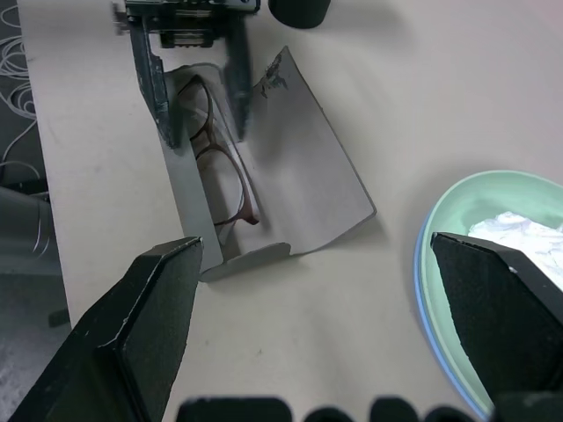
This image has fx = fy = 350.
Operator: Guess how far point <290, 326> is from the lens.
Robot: About 8.6 inches
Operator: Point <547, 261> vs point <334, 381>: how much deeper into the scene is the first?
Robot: About 2.1 inches
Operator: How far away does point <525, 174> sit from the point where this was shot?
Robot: About 10.3 inches
